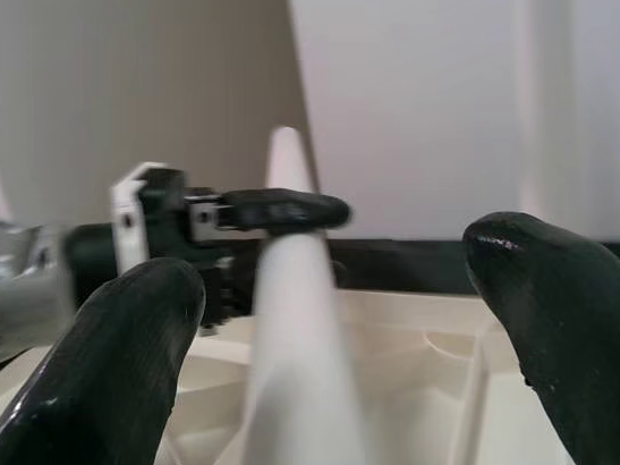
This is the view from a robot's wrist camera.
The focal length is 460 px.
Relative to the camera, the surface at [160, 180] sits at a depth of 18 cm.
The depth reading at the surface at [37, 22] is 79 cm.
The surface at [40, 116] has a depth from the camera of 81 cm.
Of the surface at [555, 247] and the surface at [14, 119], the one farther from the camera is the surface at [14, 119].
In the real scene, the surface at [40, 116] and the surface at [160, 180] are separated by 79 cm, point to point.
